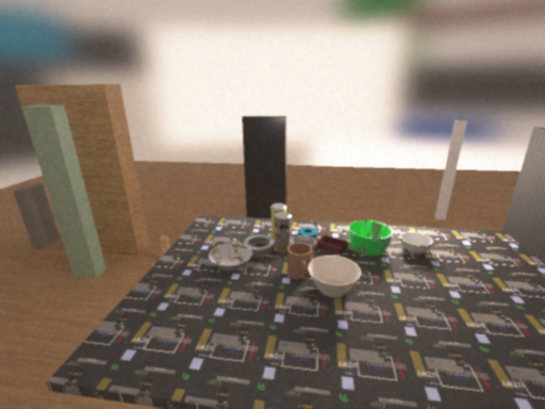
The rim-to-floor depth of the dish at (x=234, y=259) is 0.028 metres.
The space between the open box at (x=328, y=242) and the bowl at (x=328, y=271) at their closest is 0.121 metres.
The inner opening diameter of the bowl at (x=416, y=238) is 0.094 metres.
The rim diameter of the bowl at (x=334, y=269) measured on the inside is 0.134 metres.
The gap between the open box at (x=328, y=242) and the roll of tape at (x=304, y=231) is 0.031 metres.
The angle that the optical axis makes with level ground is 22 deg.
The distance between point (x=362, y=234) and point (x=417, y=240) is 0.184 metres.
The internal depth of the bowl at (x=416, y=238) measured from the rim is 0.040 metres.
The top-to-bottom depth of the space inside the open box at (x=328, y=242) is 0.021 metres.
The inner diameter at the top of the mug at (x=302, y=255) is 0.064 metres.
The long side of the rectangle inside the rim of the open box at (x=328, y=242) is 0.085 metres.
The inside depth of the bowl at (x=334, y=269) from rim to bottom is 0.060 metres.
